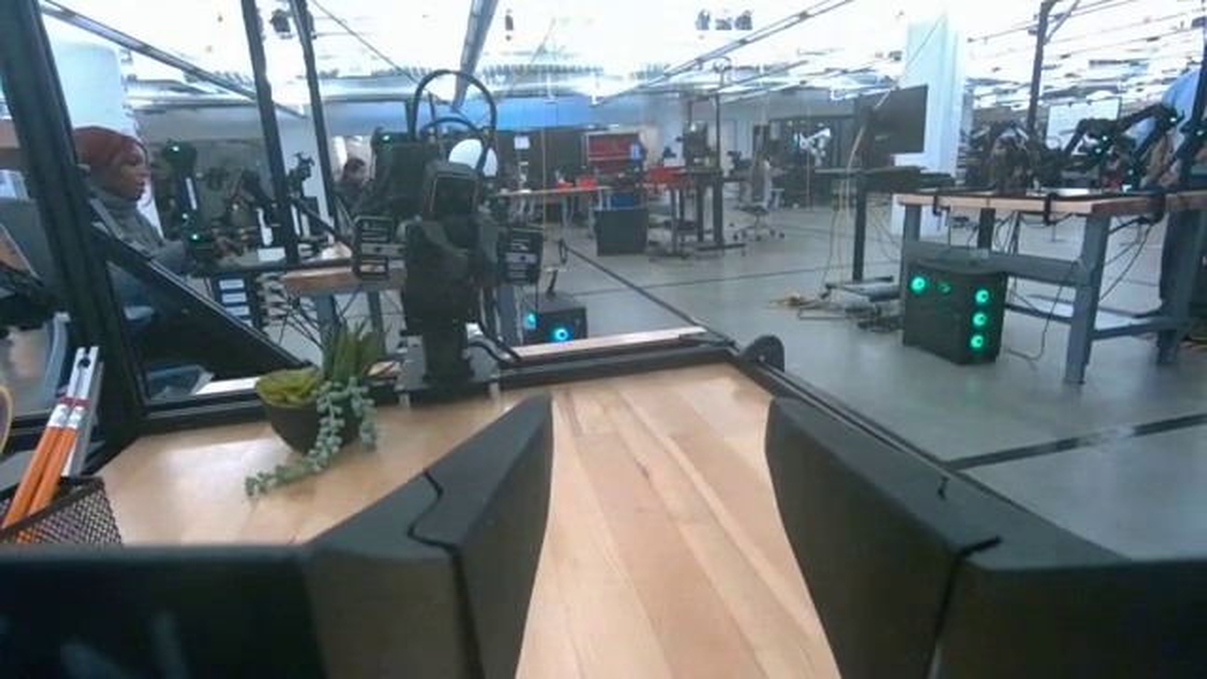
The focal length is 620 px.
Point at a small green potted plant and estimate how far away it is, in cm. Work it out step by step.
Location: (315, 398)
Edge pixels: (264, 406), (373, 413)
Apparent size = sqrt((373 - 264)^2 + (413 - 406)^2) = 109 px
Physical size: about 10.1 cm
Distance from the camera = focal length * physical size / apparent size = 620 * 10.1 / 109 = 57.4 cm
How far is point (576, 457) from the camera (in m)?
0.577
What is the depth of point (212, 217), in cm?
234.7
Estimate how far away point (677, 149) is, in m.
4.785
